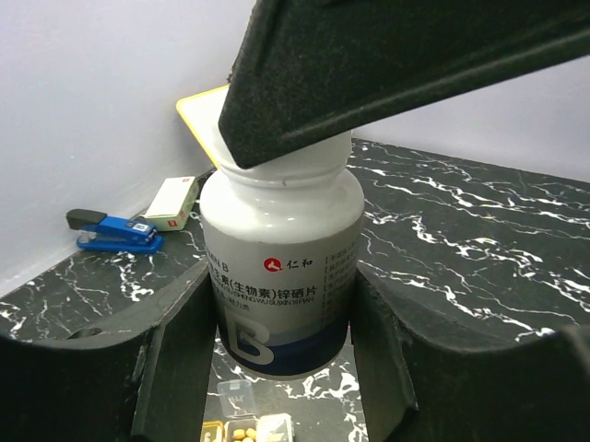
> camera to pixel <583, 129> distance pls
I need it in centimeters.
Depth: 56.3 centimeters.
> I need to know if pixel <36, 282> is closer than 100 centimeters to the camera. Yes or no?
Yes
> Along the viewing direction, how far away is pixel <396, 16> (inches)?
Depth: 2.5 inches.
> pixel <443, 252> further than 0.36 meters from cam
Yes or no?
Yes
